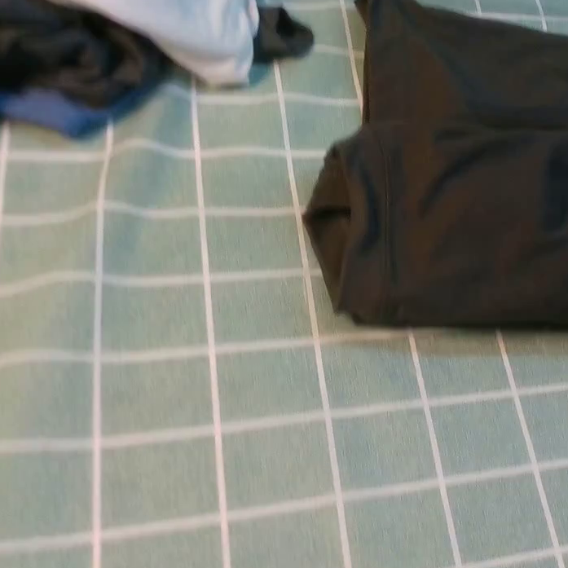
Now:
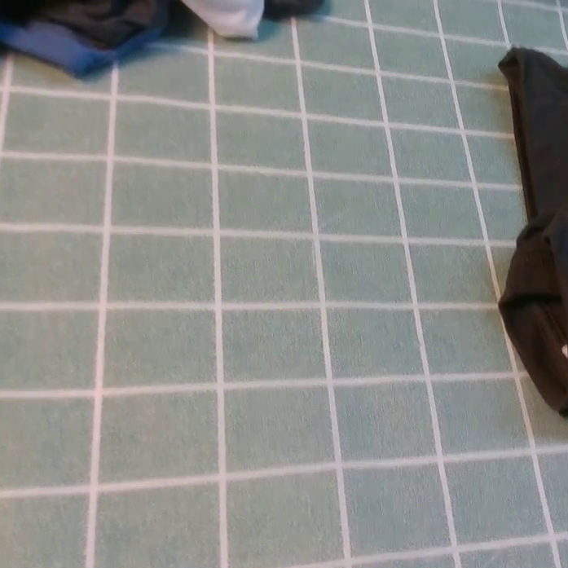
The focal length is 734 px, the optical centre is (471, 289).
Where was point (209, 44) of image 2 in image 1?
[194, 92]
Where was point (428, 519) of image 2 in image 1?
[441, 551]
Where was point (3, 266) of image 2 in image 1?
[16, 335]
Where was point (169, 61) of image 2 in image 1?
[162, 113]
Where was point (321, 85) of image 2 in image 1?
[312, 121]
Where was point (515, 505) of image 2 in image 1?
[527, 530]
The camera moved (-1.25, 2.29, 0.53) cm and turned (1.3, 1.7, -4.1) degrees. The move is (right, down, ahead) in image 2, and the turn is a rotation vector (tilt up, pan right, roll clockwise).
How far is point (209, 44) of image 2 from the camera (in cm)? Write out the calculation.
In image 1: (194, 92)
Lens distortion: small
With the camera's turn undone = (194, 92) rotated by (-1.3, -1.7, 4.1) degrees = (185, 87)
Disparity in y = 87 − 44 = 43 px
Pixels from centre = 87 − 289 = -202 px
Depth = (focal length × move down − pixels from centre × move ahead) ÷ disparity = (734 × 2.29 − (-202) × 0.53) ÷ 43 = (1680.86 − (-107.06)) ÷ 43 = 1787.92 ÷ 43 = 41.6 cm
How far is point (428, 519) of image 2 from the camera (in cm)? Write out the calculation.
In image 1: (441, 551)
Lens distortion: small
With the camera's turn undone = (441, 551) rotated by (-1.3, -1.7, 4.1) degrees = (399, 567)
Disparity in y = 567 − 519 = 48 px
Pixels from centre = 567 − 289 = 278 px
Depth = (focal length × move down − pixels from centre × move ahead) ÷ disparity = (734 × 2.29 − 278 × 0.53) ÷ 48 = (1680.86 − 147.34) ÷ 48 = 1533.52 ÷ 48 = 31.9 cm
